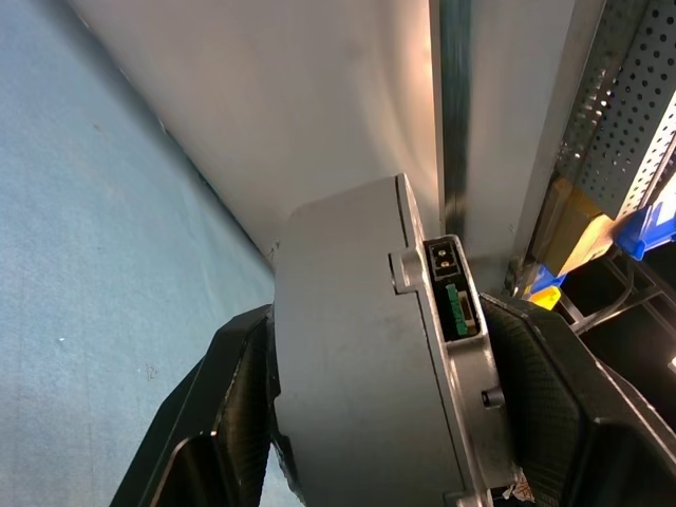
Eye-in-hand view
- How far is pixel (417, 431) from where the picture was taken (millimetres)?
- about 68 millimetres
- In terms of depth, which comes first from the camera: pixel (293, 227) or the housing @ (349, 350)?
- the housing @ (349, 350)
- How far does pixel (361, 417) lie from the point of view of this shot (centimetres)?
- about 7.0 centimetres
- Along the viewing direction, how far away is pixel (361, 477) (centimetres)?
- about 7.0 centimetres
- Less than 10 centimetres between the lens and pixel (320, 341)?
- yes
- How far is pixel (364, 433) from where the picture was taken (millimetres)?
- about 70 millimetres
